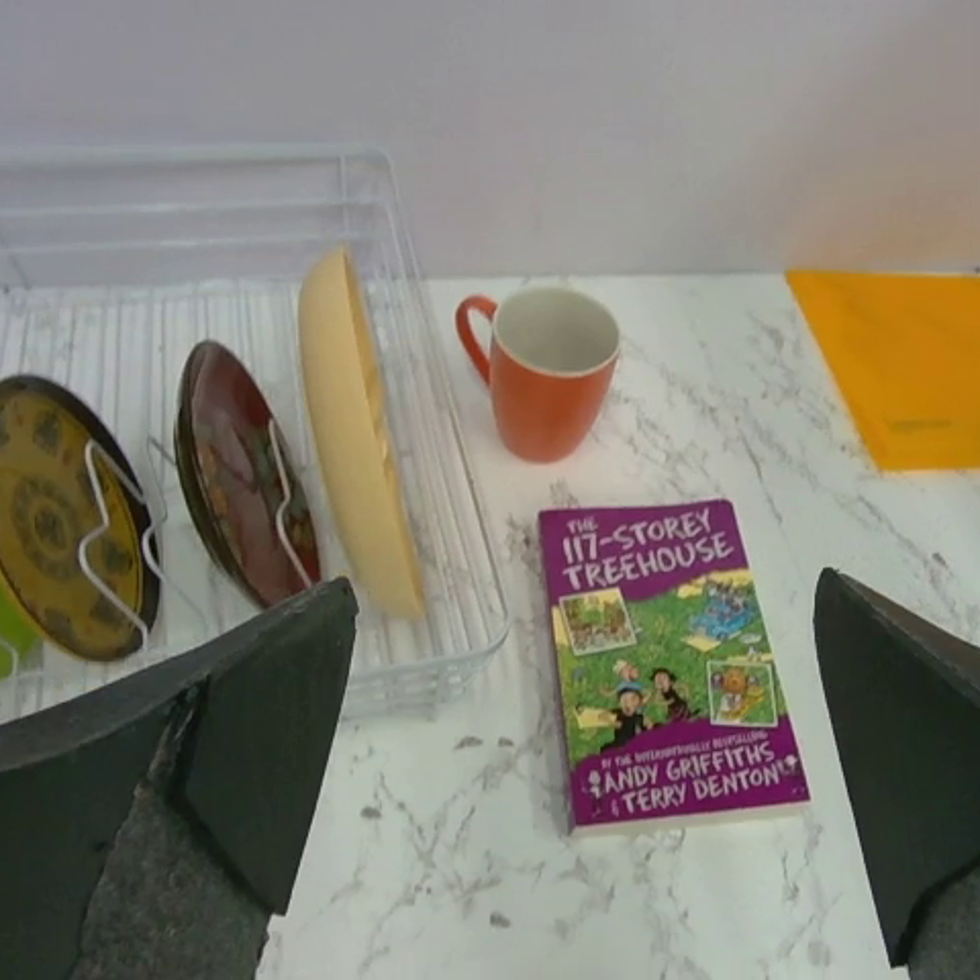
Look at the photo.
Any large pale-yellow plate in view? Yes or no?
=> Yes
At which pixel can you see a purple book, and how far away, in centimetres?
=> (670, 660), 46.6 centimetres
